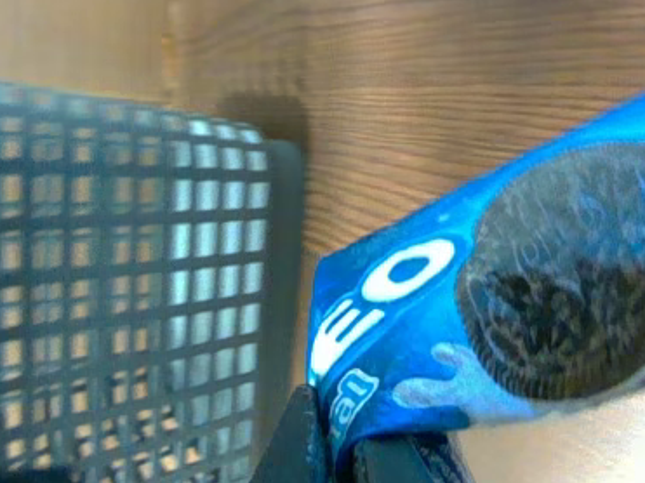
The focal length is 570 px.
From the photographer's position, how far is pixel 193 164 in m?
0.424

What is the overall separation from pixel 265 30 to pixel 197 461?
0.402 metres

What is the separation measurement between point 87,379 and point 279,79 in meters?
0.309

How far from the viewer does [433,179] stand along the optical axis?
366 mm

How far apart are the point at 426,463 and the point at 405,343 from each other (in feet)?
0.071

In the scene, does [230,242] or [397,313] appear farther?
[230,242]

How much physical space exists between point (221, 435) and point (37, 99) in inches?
12.05

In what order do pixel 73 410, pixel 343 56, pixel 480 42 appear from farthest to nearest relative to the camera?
pixel 343 56 > pixel 73 410 > pixel 480 42

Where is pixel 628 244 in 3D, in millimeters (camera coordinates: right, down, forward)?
(47, 0, 86)

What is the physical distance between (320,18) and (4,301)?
0.321m

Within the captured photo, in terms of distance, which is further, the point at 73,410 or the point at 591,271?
the point at 73,410

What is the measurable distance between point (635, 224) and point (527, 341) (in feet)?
0.082

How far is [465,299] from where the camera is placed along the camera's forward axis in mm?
87

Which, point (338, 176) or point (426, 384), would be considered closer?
point (426, 384)

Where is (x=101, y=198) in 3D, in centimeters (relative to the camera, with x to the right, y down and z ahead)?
(-15.1, -2.9, 38.6)

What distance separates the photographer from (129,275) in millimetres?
407

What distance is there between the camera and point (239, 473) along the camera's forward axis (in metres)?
0.513

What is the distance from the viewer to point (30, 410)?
1.261 feet

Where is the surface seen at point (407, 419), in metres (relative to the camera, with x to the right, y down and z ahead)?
(0.012, 0.025, 0.081)

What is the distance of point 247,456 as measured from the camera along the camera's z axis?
0.517 meters

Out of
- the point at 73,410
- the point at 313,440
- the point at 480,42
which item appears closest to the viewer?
the point at 313,440

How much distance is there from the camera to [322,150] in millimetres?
473

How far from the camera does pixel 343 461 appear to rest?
0.076 meters
